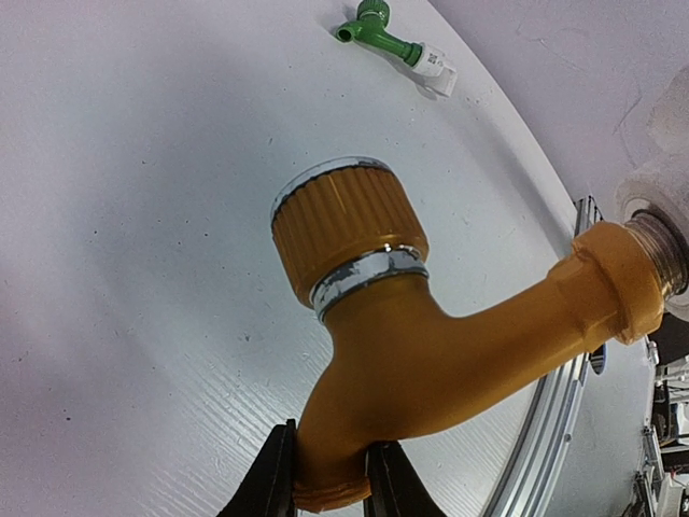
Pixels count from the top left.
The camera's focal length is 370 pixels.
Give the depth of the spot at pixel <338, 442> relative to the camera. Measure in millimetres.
That's 75 mm.
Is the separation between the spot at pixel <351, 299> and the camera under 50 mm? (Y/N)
N
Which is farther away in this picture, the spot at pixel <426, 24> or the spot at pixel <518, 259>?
The spot at pixel <426, 24> is the farther one.
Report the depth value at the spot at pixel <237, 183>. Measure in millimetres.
238 mm.
